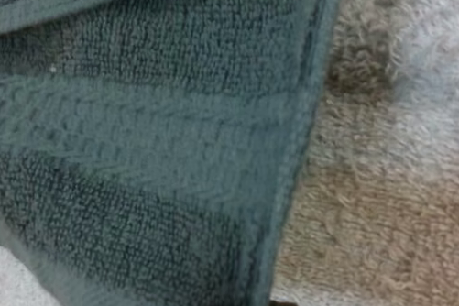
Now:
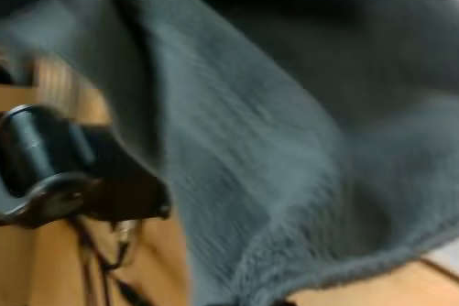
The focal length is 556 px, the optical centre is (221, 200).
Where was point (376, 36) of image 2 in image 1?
out of view
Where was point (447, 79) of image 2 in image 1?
out of view
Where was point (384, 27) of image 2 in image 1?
out of view
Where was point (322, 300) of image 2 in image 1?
out of view
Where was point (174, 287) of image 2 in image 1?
out of view
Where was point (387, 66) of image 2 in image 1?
out of view
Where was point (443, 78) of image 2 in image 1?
out of view
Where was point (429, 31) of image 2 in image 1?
out of view
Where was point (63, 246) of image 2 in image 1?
out of view
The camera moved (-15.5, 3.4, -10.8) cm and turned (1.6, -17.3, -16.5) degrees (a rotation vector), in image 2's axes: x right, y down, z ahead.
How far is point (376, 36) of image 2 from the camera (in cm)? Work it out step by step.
Match in image 1: out of view, so can't triangulate
Estimated depth ≈ 21.2 cm
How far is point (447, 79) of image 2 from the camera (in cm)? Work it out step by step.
Match in image 1: out of view, so can't triangulate
Estimated depth ≈ 21.0 cm
